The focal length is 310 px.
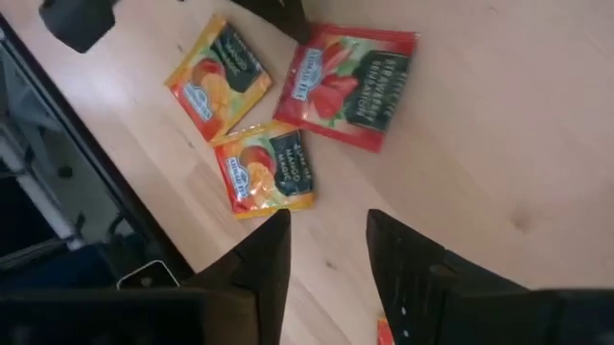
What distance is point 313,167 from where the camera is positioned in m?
0.215

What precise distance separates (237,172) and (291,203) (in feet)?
0.159

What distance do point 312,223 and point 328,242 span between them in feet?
0.058

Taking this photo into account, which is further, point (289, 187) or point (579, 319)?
point (289, 187)

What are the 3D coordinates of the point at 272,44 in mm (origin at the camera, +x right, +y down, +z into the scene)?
(-23, -84, 208)

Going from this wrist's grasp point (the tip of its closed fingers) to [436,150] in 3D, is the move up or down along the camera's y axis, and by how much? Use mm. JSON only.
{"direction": "up", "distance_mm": 30}

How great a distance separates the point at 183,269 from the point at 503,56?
0.291m

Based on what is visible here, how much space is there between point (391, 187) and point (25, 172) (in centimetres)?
250.7

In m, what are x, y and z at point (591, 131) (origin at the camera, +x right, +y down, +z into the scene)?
(0.138, -0.019, 0.149)

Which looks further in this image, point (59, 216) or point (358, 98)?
point (59, 216)

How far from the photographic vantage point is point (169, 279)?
10.77 inches

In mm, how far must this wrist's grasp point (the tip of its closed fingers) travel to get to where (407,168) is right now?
96

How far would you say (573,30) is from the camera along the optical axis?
5.71 inches

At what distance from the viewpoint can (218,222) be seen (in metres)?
0.262

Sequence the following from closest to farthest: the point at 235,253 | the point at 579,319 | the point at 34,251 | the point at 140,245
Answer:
the point at 579,319 → the point at 235,253 → the point at 140,245 → the point at 34,251

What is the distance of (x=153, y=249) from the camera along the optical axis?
28.9cm

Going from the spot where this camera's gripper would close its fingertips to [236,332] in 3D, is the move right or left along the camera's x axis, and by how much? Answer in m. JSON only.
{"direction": "left", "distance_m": 0.020}

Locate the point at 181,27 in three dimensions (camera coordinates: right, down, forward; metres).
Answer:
(-0.095, -0.109, 0.236)

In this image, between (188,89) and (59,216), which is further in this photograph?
(59,216)

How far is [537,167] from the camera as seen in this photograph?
0.529ft

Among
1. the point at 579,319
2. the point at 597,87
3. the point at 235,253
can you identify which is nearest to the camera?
the point at 579,319

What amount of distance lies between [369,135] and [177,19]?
17.3 cm

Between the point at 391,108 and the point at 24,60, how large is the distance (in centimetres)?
38.7

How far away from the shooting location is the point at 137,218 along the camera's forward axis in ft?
0.980

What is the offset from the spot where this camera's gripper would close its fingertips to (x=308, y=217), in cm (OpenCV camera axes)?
(-0.9, 1.5, 11.5)

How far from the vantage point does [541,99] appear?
0.155m

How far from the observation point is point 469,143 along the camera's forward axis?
17.2 cm
